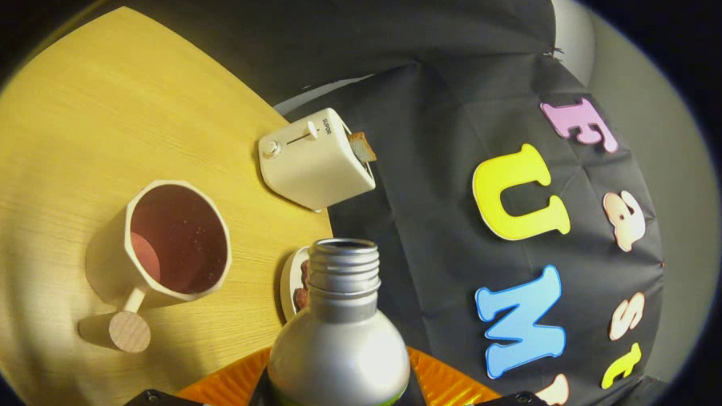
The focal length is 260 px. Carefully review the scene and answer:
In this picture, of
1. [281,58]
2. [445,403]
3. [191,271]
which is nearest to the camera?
[445,403]

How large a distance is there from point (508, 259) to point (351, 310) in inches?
26.23

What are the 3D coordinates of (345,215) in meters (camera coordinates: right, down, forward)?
(-0.043, 0.041, 0.743)

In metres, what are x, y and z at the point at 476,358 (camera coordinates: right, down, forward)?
(0.321, 0.450, 0.528)

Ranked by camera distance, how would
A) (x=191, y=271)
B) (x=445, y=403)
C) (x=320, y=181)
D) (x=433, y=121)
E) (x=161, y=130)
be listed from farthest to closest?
1. (x=433, y=121)
2. (x=320, y=181)
3. (x=161, y=130)
4. (x=191, y=271)
5. (x=445, y=403)

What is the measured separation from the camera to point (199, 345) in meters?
0.176

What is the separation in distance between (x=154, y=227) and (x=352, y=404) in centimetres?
19.6

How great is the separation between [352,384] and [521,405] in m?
0.068

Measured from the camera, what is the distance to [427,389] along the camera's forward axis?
3.12 inches

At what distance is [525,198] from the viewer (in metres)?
0.658

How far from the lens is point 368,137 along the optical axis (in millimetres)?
821

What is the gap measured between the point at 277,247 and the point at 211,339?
0.207 metres

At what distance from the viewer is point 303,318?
94 millimetres

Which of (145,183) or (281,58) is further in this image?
(281,58)

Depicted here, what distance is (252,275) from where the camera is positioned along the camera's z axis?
301 millimetres

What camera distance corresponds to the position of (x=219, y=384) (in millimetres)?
73

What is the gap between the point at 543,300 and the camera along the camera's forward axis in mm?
543

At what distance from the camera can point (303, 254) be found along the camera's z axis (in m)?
0.407

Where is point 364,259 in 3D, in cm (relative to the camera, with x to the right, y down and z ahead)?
(0.1, 2.3, 9.1)

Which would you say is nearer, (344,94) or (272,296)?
(272,296)

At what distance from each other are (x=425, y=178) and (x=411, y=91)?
1.304ft

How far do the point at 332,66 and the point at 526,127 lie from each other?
2.208 feet

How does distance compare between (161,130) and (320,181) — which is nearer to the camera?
(161,130)
